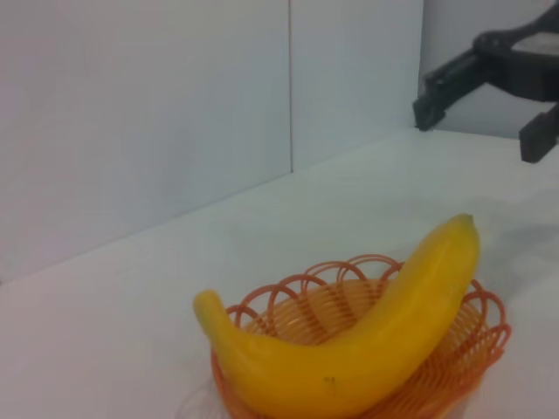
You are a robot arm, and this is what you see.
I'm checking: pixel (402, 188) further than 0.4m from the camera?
yep

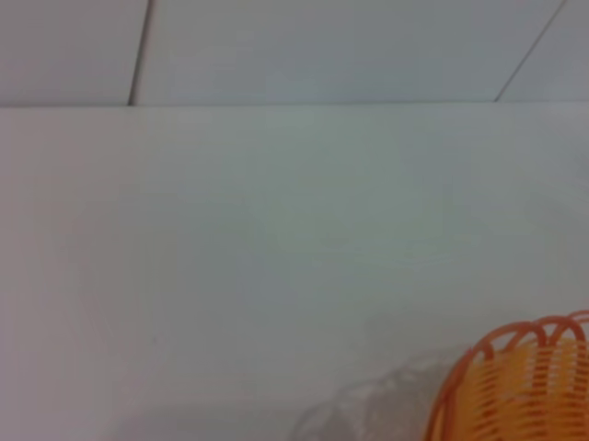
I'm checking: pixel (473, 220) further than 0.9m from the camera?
nope

